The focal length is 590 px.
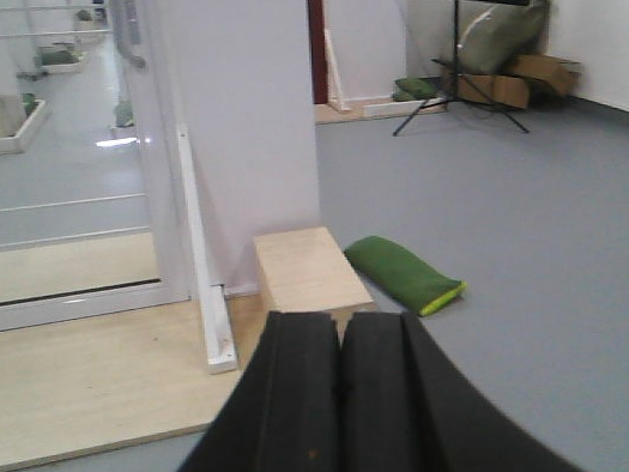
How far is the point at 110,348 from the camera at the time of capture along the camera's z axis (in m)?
1.712

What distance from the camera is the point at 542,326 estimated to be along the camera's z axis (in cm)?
171.5

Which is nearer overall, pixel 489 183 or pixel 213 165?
pixel 213 165

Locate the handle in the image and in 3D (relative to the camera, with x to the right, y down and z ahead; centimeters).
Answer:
(120, 1), at (-49.6, -60.1, 151.9)

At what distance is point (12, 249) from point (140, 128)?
0.612 meters

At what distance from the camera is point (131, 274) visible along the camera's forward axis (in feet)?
6.384

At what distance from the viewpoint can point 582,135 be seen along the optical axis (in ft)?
11.077

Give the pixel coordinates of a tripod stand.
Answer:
(457,35)

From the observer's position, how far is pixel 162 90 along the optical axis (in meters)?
1.643

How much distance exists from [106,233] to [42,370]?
1.378ft

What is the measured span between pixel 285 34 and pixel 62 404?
111.8 cm

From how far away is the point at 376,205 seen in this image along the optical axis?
262.0 centimetres

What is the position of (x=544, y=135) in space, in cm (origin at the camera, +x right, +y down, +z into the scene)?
(135.4, -58.9, 342.3)

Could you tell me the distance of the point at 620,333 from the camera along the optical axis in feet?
5.447

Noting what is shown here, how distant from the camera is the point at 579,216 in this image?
238.2 centimetres

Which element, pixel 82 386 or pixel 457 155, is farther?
pixel 457 155

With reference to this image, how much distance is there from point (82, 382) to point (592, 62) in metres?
3.468

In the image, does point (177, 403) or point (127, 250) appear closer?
point (177, 403)

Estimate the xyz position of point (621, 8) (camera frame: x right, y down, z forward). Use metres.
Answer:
(1.789, -1.326, 3.342)
